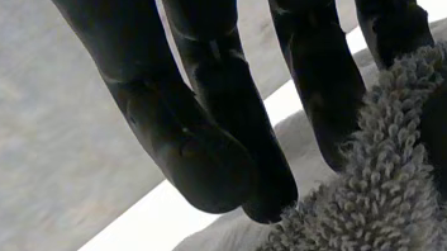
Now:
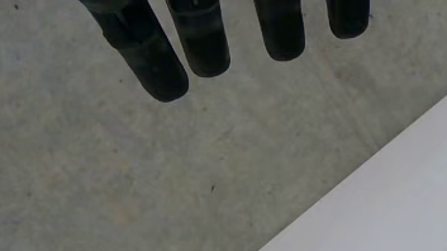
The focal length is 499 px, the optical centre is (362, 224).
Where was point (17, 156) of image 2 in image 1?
out of view
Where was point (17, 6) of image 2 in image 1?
out of view
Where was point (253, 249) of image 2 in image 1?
out of view
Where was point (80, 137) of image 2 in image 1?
out of view
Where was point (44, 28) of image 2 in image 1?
out of view
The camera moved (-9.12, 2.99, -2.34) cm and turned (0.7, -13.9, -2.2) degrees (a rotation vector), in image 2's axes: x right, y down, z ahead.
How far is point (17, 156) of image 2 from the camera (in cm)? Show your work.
Same point in image 1: out of view, so can't triangulate
Depth by eye ≈ 53.3 cm
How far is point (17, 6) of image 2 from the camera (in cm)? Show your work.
Same point in image 1: out of view, so can't triangulate
Depth by eye ≈ 51.4 cm
